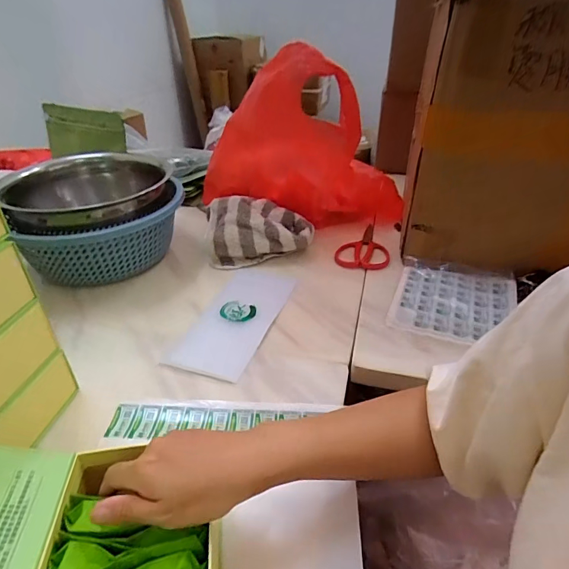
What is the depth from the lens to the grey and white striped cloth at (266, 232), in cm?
75.9
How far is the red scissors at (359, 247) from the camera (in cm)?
80.2
